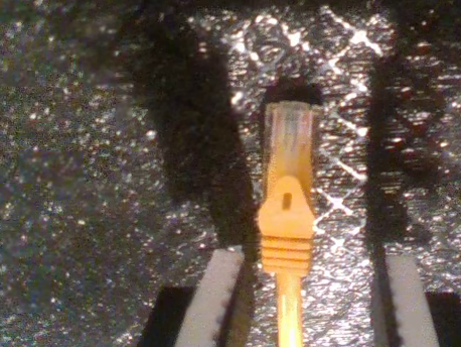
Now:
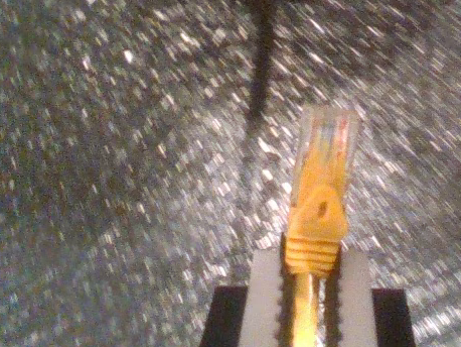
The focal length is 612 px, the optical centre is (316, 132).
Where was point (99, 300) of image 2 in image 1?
out of view
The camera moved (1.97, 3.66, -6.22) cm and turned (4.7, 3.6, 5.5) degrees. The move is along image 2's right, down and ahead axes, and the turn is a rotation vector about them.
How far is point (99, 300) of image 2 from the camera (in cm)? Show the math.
Match in image 1: out of view, so can't triangulate
Depth by eye: about 23.4 cm
